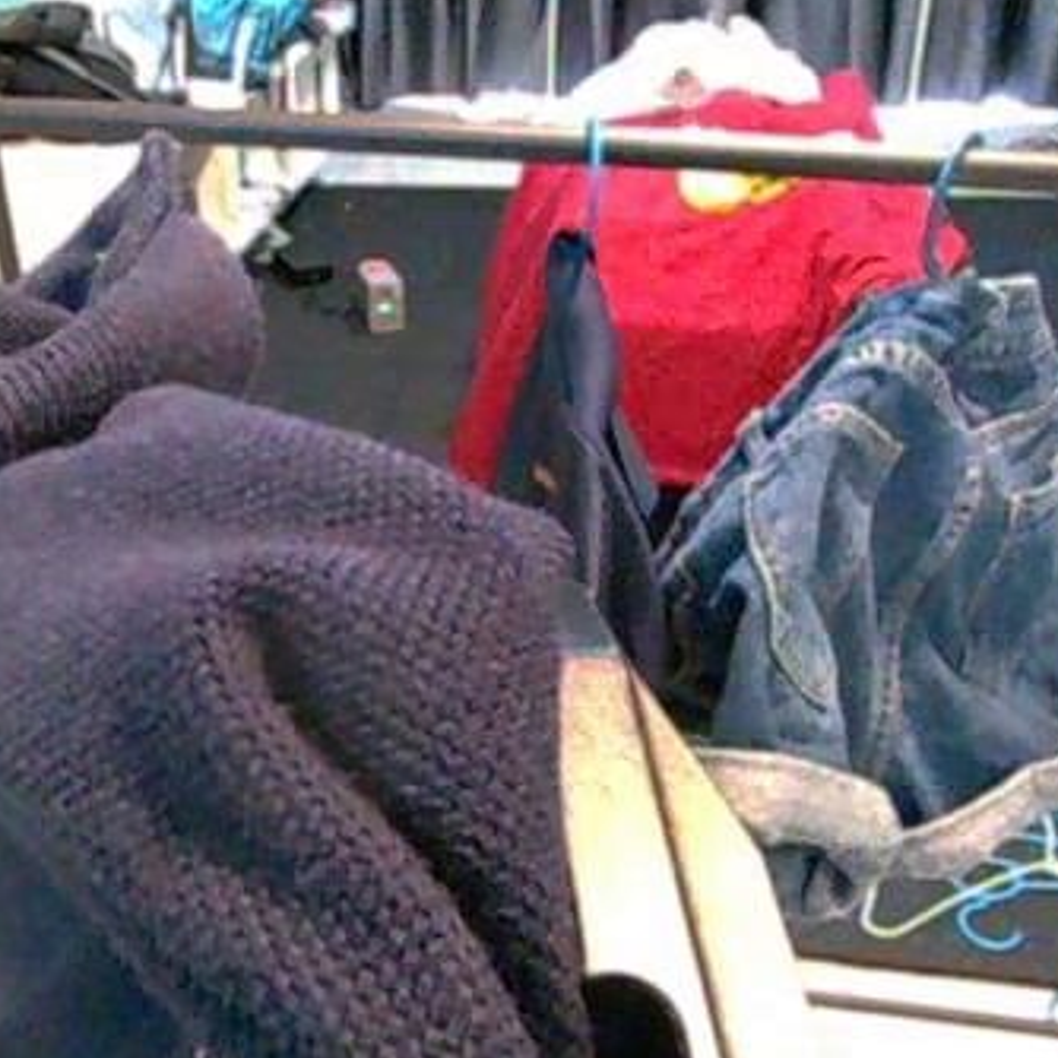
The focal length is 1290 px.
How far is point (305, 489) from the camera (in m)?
0.074
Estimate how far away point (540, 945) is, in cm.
6.2
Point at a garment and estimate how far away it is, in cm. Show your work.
Position in the image: (885, 685)
Edge pixels: (848, 328), (900, 874)
Size in pixels = sqrt((900 - 848)^2 + (874 - 328)^2) = 548 px
Real size ≈ 23.4 cm
Depth = focal length * real size / size in pixels = 1290 * 23.4 / 548 = 55.1 cm
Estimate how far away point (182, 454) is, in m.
0.078
